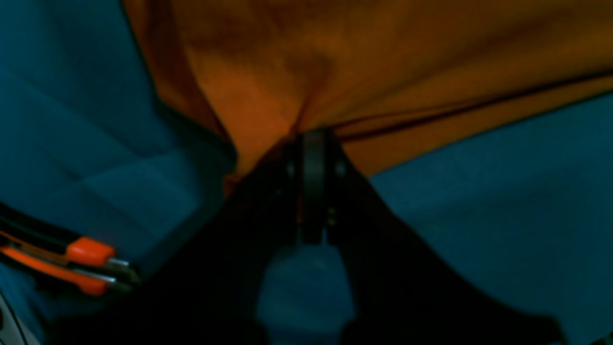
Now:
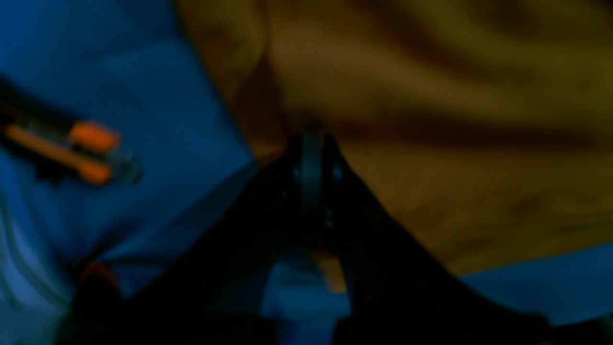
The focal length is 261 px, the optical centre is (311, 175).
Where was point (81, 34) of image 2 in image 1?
[64, 161]
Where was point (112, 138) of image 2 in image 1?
[106, 252]
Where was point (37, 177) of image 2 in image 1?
[36, 286]
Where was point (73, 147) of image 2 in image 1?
[68, 264]
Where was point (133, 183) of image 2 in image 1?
[132, 288]
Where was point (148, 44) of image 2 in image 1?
[131, 167]
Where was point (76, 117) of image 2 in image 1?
[69, 234]
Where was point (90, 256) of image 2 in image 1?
out of view
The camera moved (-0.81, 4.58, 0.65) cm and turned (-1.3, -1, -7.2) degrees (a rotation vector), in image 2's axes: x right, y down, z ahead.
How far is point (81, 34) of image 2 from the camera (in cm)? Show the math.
Same point in image 1: (64, 161)
Lens distortion: small
Without the rotation = (64, 161) rotated by (1.3, 1, 7.2) degrees = (76, 125)
Disparity in y = 125 - 34 = 91 px
Pixels from centre = 125 - 175 = -50 px
Depth = (focal length · move down - pixels from centre · move ahead) / disparity = (261 · 4.58 - (-50) · 0.65) / 91 = (1195.38 - (-32.5)) / 91 = 1227.88 / 91 = 13.5 cm
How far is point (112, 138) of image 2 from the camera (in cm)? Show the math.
Same point in image 1: (106, 252)
Lens distortion: small
Without the rotation = (106, 252) rotated by (1.3, 1, 7.2) degrees = (107, 219)
Disparity in y = 219 - 138 = 81 px
Pixels from centre = 219 - 175 = 44 px
Depth = (focal length · move down - pixels from centre · move ahead) / disparity = (261 · 4.58 - 44 · 0.65) / 81 = (1195.38 - 28.6) / 81 = 1166.78 / 81 = 14.4 cm
